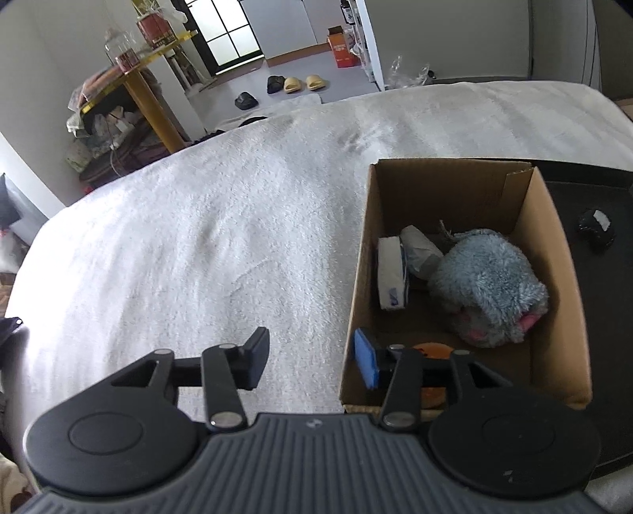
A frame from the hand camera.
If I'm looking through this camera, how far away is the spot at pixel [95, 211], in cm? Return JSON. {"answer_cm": 59.0}
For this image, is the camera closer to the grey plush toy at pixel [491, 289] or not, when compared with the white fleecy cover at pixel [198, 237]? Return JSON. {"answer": true}
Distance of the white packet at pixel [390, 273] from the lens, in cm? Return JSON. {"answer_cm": 18.4}
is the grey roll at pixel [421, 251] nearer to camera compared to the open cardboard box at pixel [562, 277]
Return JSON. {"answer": false}
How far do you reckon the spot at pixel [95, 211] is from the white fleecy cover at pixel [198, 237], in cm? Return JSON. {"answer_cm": 44.8}
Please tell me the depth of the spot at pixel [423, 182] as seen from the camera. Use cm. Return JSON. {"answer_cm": 22.4}
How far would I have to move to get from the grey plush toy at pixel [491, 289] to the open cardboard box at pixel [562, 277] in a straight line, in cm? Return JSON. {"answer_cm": 5.4}
